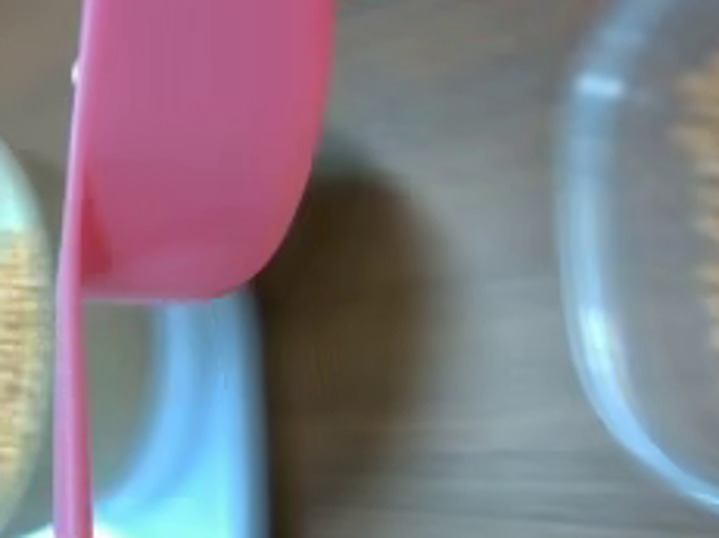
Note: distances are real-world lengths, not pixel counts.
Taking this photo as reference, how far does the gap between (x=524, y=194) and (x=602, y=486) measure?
87 mm

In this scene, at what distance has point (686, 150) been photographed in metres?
0.237

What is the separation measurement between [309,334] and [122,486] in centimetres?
8.9

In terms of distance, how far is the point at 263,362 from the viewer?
384 mm

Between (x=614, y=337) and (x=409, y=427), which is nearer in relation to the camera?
(x=614, y=337)

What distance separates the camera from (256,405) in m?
0.374

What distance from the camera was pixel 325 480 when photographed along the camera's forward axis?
1.178 ft

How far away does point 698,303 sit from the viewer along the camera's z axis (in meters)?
0.231

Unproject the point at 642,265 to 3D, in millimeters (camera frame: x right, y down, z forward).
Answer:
(55, 0, 226)

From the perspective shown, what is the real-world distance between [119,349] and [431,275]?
0.105m

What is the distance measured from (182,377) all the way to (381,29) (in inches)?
5.45

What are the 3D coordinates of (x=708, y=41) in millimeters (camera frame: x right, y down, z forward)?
(66, -44, 228)

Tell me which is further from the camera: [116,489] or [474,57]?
[116,489]

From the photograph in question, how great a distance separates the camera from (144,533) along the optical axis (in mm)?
386

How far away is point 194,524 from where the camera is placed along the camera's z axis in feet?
1.203

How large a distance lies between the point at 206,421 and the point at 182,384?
17mm

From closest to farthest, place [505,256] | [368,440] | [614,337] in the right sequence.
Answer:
1. [614,337]
2. [505,256]
3. [368,440]

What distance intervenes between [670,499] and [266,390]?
0.151 m

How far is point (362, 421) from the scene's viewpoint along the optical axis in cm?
35.0

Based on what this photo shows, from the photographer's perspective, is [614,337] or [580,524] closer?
[614,337]

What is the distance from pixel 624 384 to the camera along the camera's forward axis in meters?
0.214

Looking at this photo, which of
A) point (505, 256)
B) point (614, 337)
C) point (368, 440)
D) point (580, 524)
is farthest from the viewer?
point (368, 440)

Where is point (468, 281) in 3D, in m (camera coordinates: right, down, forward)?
(0.031, 0.004, 0.330)
